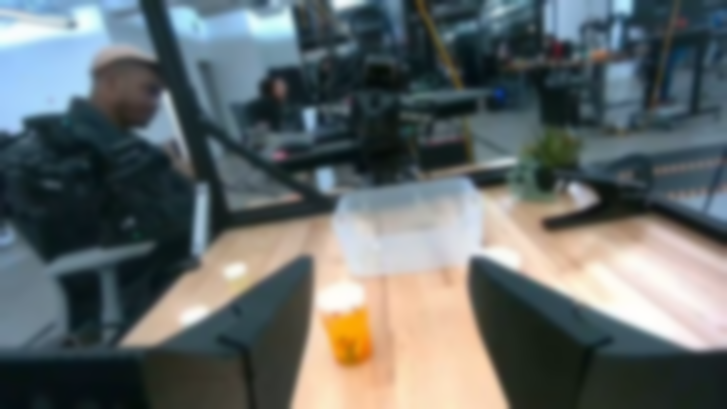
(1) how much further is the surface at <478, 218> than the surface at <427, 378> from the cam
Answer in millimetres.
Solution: 142 millimeters
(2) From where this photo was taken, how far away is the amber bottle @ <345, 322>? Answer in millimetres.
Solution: 327 millimeters
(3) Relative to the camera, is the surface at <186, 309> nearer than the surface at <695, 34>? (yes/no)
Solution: yes
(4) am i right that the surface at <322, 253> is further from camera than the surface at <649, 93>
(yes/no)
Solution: no
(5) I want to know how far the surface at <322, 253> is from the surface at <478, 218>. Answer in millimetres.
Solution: 253 millimeters
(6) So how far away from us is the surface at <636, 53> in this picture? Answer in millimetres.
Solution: 3818 millimeters
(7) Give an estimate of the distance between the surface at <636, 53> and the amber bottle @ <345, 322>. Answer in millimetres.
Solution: 4844 millimeters
